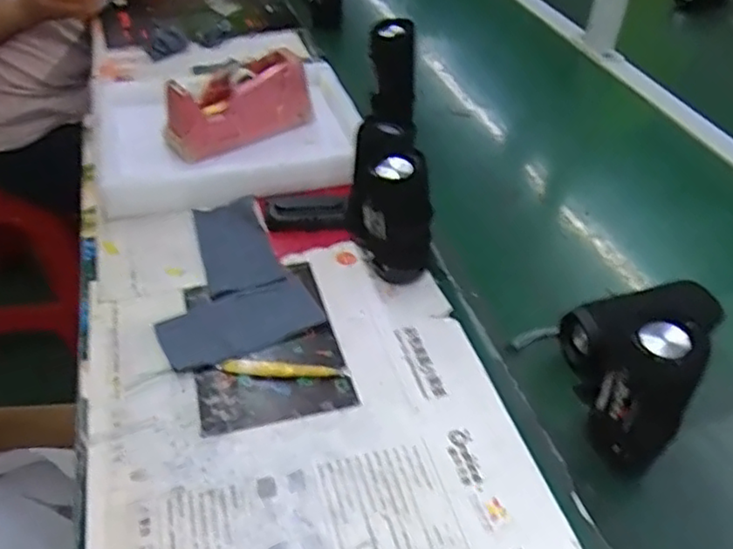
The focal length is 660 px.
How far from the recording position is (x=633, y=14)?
1525 mm

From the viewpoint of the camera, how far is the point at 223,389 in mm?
616

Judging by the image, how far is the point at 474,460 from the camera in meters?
0.568

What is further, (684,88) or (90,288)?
(684,88)

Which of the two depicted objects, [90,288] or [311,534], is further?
[90,288]

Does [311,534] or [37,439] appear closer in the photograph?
[311,534]

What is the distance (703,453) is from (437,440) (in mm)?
241

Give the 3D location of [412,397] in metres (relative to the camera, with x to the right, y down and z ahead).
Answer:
(0.043, 0.116, 0.614)

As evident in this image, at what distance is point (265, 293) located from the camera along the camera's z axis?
0.709 meters

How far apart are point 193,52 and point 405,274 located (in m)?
0.702

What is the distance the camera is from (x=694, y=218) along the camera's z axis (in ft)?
3.042

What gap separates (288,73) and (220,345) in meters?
0.437

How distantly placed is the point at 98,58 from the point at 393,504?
100.8 centimetres

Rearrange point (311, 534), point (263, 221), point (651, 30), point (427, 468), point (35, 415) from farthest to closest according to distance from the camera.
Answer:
point (651, 30), point (35, 415), point (263, 221), point (427, 468), point (311, 534)

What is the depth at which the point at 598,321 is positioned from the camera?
25.35 inches

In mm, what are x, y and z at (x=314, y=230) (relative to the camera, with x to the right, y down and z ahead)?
(-65, -54, 811)

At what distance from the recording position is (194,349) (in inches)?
26.77

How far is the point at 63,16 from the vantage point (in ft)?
3.943

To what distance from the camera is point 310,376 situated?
62.7 cm

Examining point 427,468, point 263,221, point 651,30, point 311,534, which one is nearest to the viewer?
point 311,534

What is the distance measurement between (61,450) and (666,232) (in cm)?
99.6

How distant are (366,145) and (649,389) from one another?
36.5cm

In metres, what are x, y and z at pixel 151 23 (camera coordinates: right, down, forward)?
(-0.429, -0.501, 1.305)
